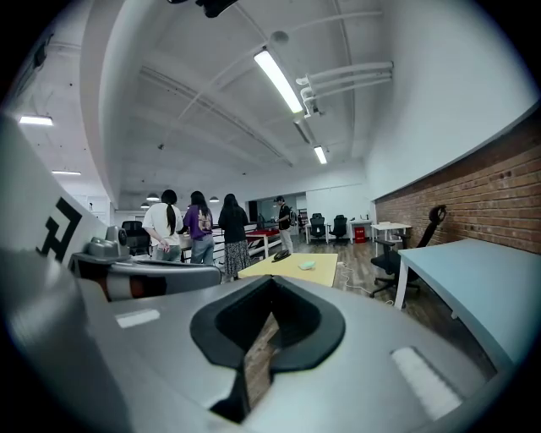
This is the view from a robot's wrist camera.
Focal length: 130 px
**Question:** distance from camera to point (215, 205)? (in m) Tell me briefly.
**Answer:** Looking through the camera, point (215, 205) is about 6.26 m away.

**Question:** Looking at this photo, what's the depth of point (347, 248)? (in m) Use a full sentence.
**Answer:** In this image, the depth of point (347, 248) is roughly 3.51 m.

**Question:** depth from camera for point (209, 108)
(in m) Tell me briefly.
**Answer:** The depth at point (209, 108) is 2.06 m.

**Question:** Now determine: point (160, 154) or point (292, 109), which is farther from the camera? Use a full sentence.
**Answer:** Looking at point (160, 154) and point (292, 109), the one further back is point (160, 154).

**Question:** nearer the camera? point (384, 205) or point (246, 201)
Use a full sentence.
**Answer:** The nearer to the camera, of point (384, 205) and point (246, 201), is point (384, 205).

